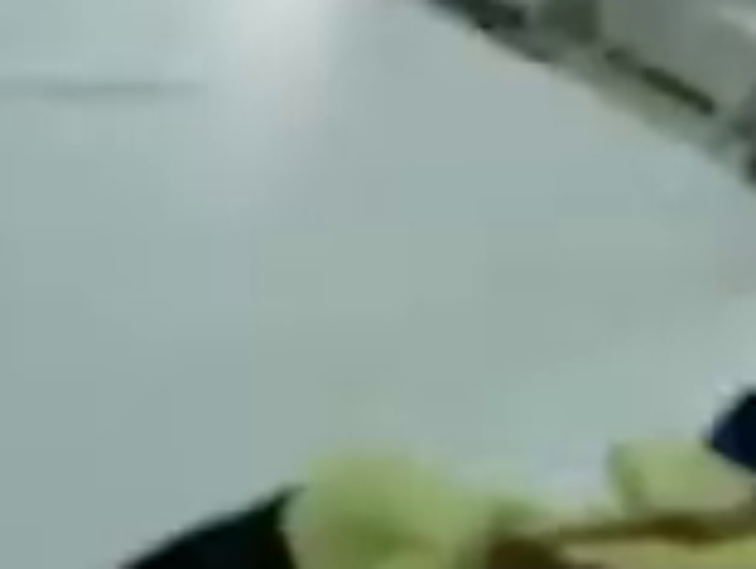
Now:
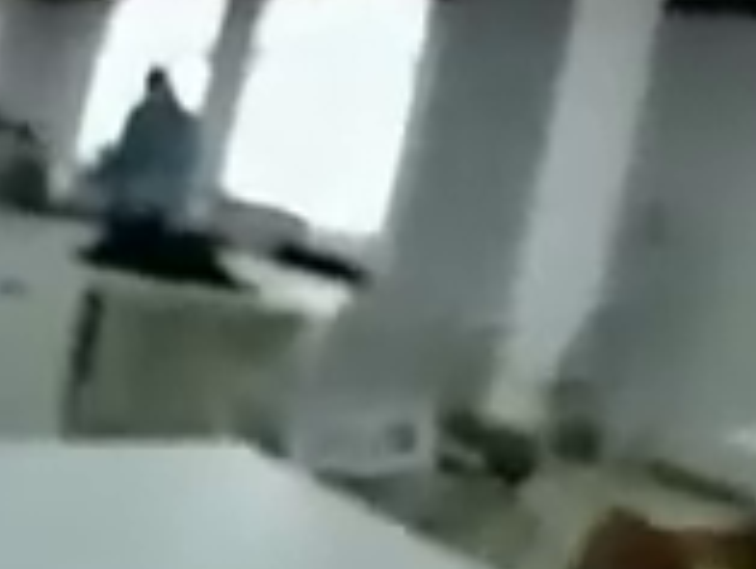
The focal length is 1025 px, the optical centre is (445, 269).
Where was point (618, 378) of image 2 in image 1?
out of view
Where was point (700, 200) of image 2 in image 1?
out of view
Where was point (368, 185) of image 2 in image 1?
out of view
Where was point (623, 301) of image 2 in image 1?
out of view
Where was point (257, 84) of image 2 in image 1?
out of view
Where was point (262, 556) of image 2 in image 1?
out of view
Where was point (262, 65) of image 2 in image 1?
out of view
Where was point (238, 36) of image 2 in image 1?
out of view
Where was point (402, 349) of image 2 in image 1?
out of view
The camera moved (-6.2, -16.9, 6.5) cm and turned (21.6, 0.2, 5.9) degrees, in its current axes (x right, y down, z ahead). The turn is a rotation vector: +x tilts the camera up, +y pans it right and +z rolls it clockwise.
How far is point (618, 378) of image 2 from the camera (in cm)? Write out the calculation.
Match in image 1: out of view, so can't triangulate
Estimated depth ≈ 496.2 cm
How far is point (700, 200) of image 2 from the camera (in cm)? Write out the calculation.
Match in image 1: out of view, so can't triangulate
Estimated depth ≈ 494.0 cm
